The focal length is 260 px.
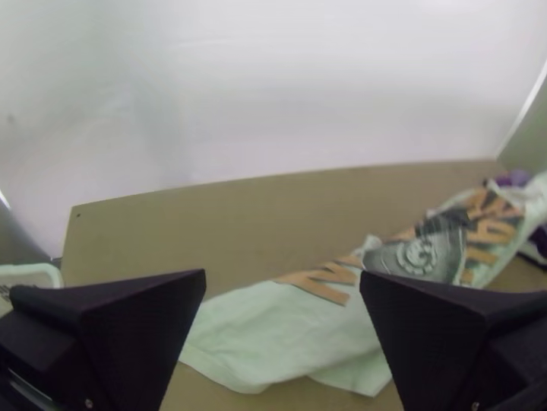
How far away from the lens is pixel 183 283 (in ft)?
0.286

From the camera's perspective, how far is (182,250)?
38.8 cm

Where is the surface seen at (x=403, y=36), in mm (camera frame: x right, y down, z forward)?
(270, -360, 422)

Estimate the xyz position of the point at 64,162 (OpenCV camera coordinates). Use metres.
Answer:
(-0.480, -0.100, 0.453)

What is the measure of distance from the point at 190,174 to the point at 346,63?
42.2 cm

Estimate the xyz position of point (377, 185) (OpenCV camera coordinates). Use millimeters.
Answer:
(216, -42, 513)

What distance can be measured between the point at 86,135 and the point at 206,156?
27.7cm

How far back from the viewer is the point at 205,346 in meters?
0.278

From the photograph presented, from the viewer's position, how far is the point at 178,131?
19.49 inches

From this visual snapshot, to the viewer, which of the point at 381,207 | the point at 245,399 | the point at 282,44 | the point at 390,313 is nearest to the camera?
the point at 390,313

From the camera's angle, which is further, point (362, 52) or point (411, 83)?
point (411, 83)

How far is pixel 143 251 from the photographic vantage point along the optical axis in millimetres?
378

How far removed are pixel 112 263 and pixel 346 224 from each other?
0.401 m

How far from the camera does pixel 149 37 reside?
334 mm

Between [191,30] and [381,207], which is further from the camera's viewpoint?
[381,207]

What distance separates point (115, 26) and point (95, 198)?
1.391 ft

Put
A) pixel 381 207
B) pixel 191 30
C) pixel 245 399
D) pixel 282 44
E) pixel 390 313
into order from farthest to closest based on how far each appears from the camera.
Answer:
1. pixel 381 207
2. pixel 282 44
3. pixel 191 30
4. pixel 245 399
5. pixel 390 313

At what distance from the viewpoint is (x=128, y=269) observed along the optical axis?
356 millimetres

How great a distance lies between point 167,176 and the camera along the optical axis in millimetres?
575

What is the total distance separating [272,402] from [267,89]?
0.518 metres

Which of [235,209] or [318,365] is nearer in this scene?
[318,365]

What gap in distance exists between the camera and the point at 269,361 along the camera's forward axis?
278mm

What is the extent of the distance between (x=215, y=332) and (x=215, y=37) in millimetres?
446
